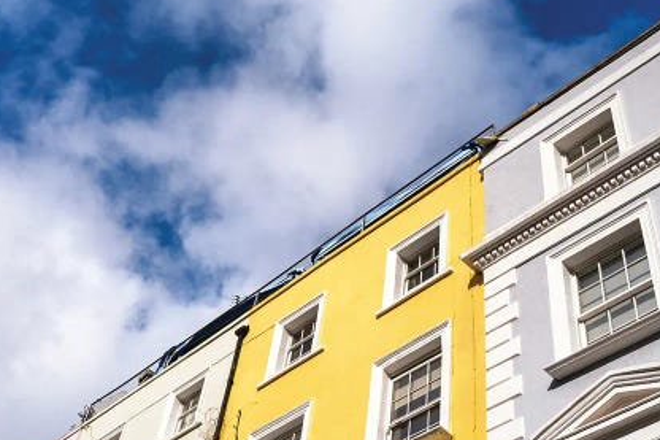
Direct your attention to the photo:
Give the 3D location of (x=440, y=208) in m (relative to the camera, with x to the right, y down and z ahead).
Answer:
(2.04, -0.20, 17.91)

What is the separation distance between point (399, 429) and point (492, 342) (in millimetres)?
2022

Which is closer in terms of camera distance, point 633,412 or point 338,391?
point 633,412

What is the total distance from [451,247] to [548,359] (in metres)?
4.28

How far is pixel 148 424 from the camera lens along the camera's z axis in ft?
70.3

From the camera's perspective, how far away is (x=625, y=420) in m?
10.6

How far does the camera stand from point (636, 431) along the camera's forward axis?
414 inches

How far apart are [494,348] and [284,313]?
23.3 feet

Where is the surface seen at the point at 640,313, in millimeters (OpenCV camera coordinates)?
(3935, 1193, 12250)

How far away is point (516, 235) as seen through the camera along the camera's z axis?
1500 centimetres

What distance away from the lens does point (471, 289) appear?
15.2m

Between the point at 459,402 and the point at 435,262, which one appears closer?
the point at 459,402

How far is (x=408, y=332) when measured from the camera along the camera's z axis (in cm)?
1564

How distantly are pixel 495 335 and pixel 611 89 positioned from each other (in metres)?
5.09

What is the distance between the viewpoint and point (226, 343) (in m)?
21.0

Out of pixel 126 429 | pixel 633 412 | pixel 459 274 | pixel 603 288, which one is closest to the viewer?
pixel 633 412

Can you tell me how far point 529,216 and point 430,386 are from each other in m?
3.01

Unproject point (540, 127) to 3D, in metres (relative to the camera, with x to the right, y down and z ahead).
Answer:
(3.69, -1.61, 17.09)

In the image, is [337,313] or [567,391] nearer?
[567,391]

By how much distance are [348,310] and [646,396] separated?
7801 mm

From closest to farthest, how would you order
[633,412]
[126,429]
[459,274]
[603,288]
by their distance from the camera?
[633,412], [603,288], [459,274], [126,429]

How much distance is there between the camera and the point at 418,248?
704 inches

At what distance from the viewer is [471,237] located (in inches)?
646
